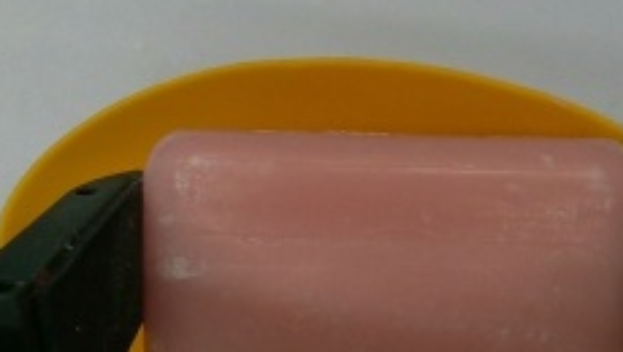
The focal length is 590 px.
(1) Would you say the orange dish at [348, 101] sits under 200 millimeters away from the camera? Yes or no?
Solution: yes
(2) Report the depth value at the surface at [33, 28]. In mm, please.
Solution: 192 millimeters
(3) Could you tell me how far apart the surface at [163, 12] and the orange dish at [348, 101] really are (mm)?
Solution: 102 millimeters
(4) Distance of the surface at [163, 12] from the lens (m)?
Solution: 0.187 meters
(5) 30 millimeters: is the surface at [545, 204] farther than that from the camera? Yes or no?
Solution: yes
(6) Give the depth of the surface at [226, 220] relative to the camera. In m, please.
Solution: 0.081 meters
